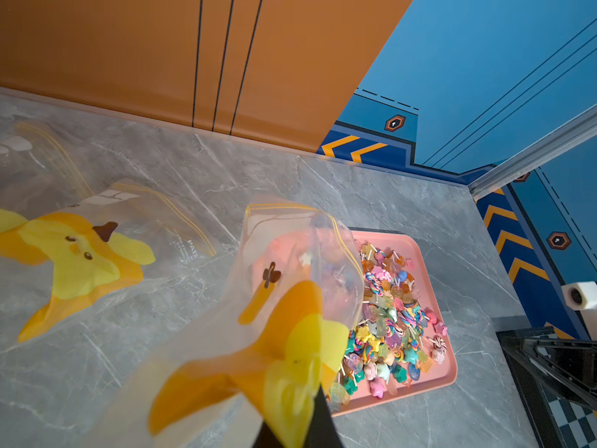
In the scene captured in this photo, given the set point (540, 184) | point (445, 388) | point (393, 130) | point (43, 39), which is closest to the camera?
point (43, 39)

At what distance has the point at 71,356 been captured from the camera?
27.7 cm

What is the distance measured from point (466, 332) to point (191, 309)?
538mm

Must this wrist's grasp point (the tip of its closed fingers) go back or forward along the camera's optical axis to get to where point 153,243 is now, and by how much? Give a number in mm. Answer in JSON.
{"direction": "forward", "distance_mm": 183}

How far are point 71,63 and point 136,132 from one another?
115 mm

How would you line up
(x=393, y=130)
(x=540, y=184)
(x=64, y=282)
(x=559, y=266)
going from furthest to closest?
(x=540, y=184) → (x=559, y=266) → (x=393, y=130) → (x=64, y=282)

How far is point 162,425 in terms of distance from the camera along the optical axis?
0.307ft

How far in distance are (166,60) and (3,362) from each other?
0.399 meters

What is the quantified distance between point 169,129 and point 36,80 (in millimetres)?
190

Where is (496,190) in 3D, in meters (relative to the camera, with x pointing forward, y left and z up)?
(0.784, -0.621, 0.097)

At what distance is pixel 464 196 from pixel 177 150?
78.1cm

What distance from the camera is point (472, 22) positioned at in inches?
15.23

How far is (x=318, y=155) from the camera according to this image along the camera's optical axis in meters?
0.572

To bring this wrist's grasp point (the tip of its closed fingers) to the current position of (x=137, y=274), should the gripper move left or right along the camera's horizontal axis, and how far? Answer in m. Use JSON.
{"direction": "left", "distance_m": 0.164}

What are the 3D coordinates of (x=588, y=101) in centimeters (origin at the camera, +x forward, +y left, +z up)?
(56.3, -65.4, 25.8)

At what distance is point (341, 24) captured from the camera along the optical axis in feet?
1.203

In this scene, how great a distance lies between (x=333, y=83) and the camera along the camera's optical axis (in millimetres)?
449

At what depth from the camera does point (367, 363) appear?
1.243ft

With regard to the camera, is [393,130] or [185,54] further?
[393,130]

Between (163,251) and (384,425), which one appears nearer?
(163,251)

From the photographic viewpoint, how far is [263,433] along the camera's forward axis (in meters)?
0.062

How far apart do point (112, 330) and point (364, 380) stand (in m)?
0.353

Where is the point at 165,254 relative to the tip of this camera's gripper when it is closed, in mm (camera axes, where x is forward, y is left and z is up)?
(194, 154, 16)

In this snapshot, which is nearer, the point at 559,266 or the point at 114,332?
the point at 114,332

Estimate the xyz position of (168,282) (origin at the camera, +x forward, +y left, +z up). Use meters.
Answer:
(0.344, 0.178, -0.075)

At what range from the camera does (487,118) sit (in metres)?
0.575

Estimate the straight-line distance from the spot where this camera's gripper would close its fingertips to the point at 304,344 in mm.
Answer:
12
